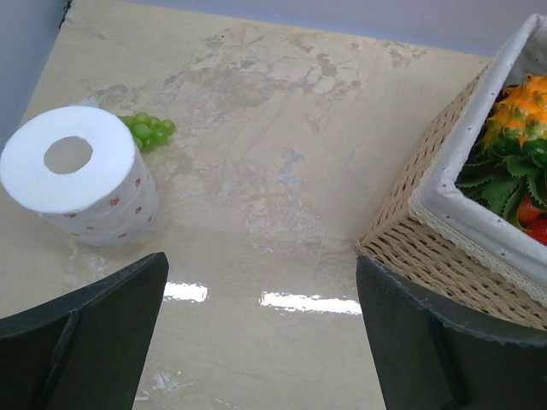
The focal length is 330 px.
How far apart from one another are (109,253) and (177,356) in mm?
137

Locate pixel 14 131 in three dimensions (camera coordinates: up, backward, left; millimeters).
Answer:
(99, -426, 342)

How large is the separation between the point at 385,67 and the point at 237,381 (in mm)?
493

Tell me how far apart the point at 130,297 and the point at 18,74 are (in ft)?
1.61

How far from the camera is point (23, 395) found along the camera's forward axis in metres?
0.06

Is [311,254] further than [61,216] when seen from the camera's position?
Yes

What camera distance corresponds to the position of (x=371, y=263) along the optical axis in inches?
5.03

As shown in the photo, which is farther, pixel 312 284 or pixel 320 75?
pixel 320 75

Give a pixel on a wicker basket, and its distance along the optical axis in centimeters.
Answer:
(427, 248), 31.4 centimeters

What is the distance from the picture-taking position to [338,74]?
1.679 feet

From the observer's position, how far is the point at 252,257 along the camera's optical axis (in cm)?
39.1

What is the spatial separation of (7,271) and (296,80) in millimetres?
434

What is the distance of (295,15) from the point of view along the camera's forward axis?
53.8 centimetres

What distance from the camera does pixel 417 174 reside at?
13.54 inches

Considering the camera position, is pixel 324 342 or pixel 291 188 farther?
pixel 291 188

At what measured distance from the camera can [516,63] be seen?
363mm

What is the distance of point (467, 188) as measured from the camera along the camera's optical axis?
30.0 cm

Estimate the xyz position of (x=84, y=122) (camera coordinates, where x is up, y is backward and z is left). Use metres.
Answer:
(0.078, -0.302, 0.178)
